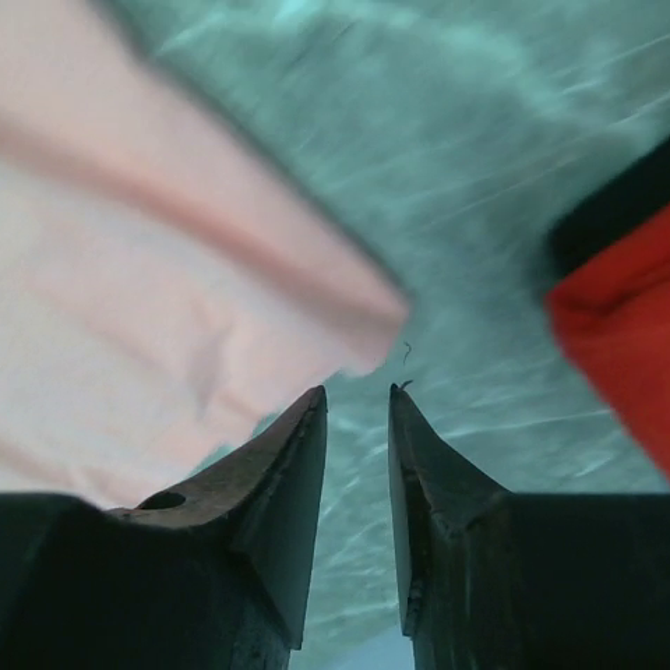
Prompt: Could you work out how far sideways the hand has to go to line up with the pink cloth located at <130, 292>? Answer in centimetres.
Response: 9.5 cm left.

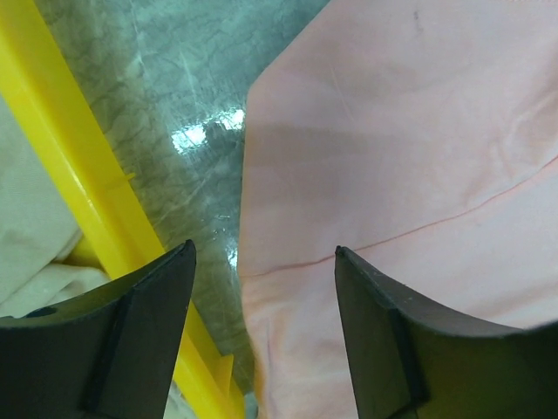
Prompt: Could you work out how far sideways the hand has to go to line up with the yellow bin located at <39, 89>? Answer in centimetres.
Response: 8.1 cm left.

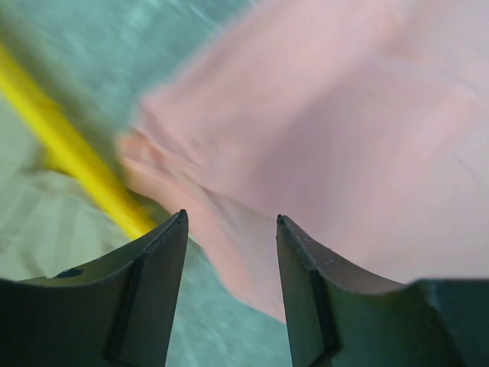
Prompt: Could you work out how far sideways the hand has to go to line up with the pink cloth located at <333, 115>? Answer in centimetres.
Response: 8.4 cm right.

